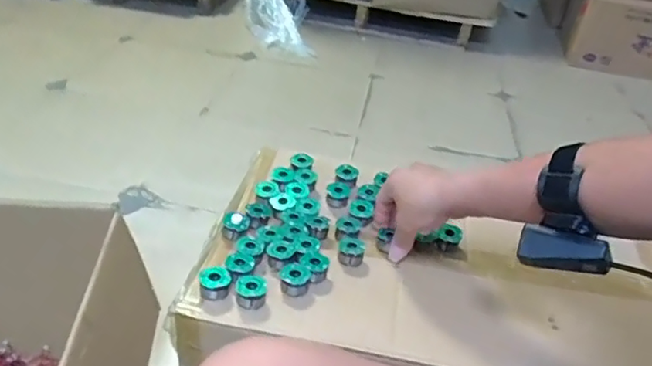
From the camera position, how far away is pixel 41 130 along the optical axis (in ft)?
5.508

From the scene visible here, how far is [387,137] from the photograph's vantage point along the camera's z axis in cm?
195.4

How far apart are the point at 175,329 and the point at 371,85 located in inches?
65.06

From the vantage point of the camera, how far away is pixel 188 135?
1.650m

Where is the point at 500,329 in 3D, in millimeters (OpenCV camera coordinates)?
(181, 152, 585)

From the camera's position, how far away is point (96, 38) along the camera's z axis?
2217mm

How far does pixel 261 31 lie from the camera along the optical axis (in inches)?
90.91

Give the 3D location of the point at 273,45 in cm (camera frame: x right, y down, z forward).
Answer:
(-21.0, -55.6, 226.9)

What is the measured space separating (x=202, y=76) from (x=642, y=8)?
71.49 inches

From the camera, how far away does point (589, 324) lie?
611 mm

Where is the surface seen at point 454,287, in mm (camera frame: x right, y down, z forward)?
(144, 117, 631)

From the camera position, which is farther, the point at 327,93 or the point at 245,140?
the point at 327,93

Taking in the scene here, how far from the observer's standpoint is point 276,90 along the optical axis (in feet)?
6.580

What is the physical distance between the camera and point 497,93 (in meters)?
2.153

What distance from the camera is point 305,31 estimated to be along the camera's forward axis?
7.828 feet

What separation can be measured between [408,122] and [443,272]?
1391 millimetres

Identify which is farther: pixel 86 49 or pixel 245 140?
pixel 86 49

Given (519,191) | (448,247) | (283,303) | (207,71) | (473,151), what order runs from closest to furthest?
(519,191) → (283,303) → (448,247) → (473,151) → (207,71)

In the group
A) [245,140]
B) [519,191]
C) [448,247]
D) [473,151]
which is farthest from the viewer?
[473,151]

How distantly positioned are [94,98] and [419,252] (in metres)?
1.558

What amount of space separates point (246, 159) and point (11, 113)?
0.776m

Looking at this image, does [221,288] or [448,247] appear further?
[448,247]

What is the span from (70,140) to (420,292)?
1386 mm
